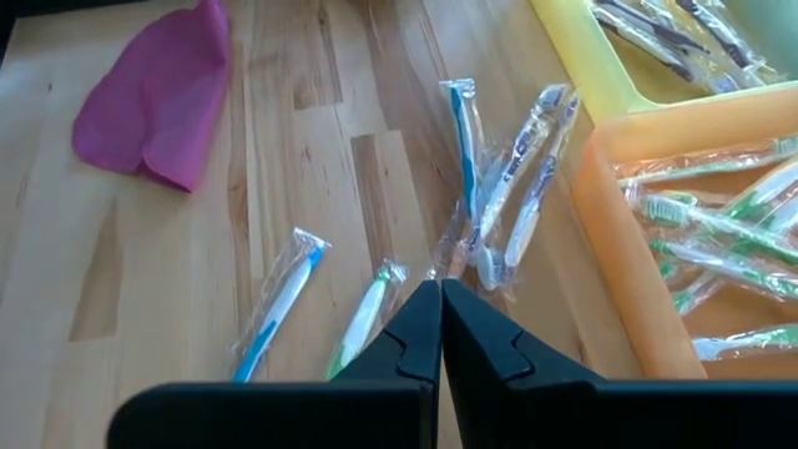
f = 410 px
- Project the fingertip-to-toothbrush @ column 525, row 226 vector onto the approach axis: how long is it? Answer in inches.
- 6.9 inches.
- Determine the left-right offset of the toothbrush @ column 525, row 226 from the fingertips. Answer in inches.
- Right 2.9 inches.
